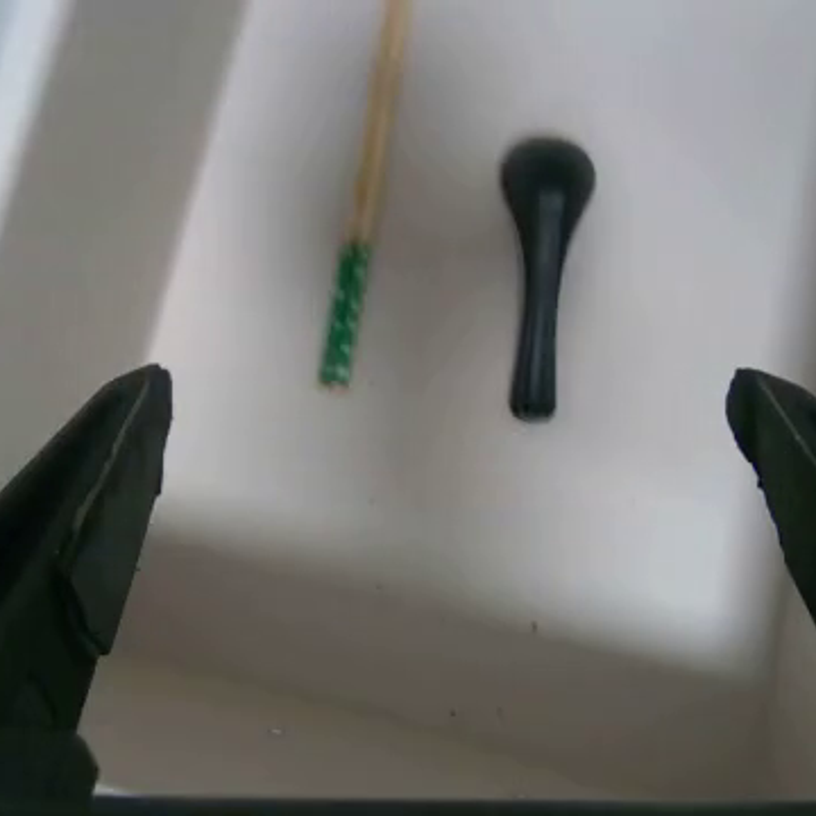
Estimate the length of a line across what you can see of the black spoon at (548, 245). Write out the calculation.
Physical span ≈ 13.4 cm
Endpoints: (548, 139), (548, 415)
Span in pixels = 415 − 139 = 276 px
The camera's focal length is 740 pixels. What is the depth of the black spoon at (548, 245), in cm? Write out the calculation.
Distance from the camera = focal length × physical span / span in pixels = 740 × 13.4 / 276 = 35.9 cm
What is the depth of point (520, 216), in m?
0.36
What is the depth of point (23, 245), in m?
0.26
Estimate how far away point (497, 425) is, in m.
0.36
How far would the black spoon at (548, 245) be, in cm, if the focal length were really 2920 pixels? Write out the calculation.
Distance from the camera = focal length × physical span / span in pixels = 2920 × 13.4 / 276 = 141.8 cm
